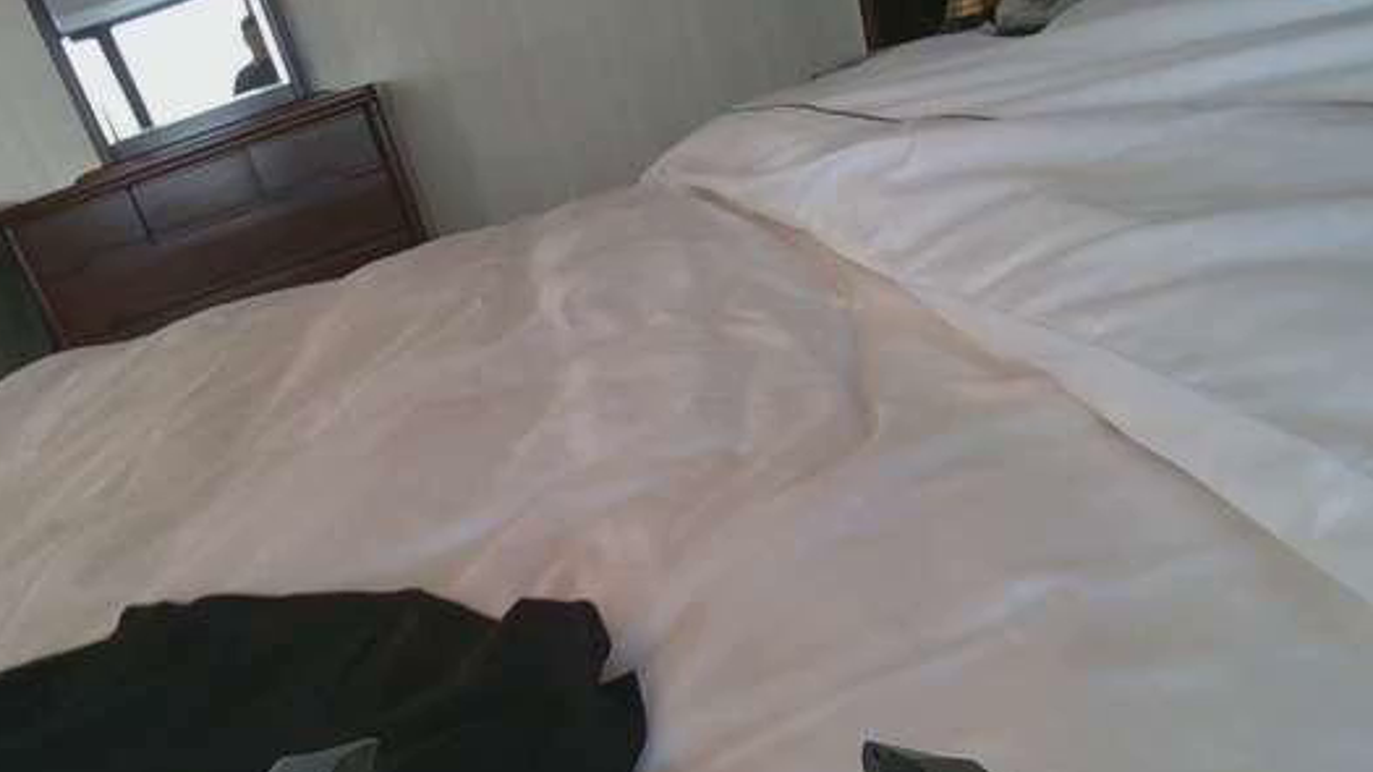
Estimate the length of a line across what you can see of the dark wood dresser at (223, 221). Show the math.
Actual size: about 116.0 cm
Opposite edges: (31, 287), (402, 160)
Apparent size = sqrt((402 - 31)^2 + (287 - 160)^2) = 392 px
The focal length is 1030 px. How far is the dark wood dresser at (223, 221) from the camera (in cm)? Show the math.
Distance = focal length * actual size / apparent size = 1030 * 116.0 / 392 = 304.8 cm
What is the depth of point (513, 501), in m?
0.623
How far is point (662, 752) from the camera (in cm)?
38.0
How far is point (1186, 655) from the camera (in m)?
0.327
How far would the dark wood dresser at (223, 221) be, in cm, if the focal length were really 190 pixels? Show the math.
Distance = focal length * actual size / apparent size = 190 * 116.0 / 392 = 56.2 cm
